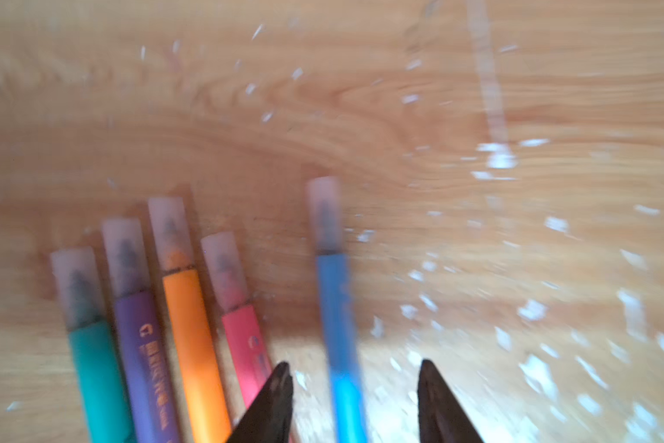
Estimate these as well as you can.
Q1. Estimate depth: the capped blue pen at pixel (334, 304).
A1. The depth is 6 inches.

